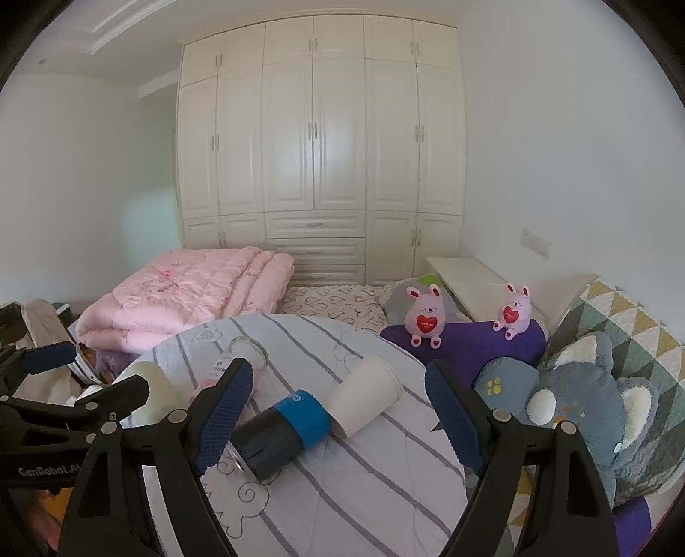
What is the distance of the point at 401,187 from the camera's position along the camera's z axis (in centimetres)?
184.5

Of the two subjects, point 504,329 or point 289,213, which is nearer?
point 504,329

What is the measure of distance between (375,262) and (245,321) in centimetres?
166.8

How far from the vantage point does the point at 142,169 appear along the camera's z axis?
2.27 meters

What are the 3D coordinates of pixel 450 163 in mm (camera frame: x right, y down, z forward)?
(869, -1002, 1728)

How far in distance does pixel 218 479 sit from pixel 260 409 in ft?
0.40

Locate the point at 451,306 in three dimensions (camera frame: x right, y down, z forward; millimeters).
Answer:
(525, 60, 1140)

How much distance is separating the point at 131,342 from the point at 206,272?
545 mm

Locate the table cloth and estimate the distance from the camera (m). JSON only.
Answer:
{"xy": [364, 493], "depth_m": 0.218}

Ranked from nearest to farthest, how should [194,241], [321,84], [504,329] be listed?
[504,329]
[321,84]
[194,241]

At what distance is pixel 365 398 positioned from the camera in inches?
11.31

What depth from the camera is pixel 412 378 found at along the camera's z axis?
0.38 meters

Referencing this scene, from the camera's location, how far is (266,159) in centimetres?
179.0

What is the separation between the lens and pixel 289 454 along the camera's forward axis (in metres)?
0.23

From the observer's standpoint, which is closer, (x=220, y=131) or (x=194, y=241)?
(x=220, y=131)

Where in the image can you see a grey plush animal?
[600,411]

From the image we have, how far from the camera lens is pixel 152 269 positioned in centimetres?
131.5

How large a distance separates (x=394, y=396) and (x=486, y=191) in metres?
1.68

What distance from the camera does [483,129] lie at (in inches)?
52.56
